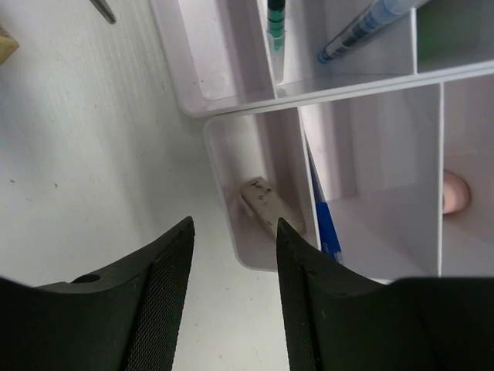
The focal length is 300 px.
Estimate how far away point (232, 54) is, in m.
0.209
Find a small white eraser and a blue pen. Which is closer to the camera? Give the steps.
Small white eraser: at (258, 193), depth ≈ 22.4 cm
Blue pen: at (329, 243), depth ≈ 15.9 cm
Depths: 15.9 < 22.4
Closer: blue pen
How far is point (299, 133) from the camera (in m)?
0.144
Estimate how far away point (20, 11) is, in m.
0.202
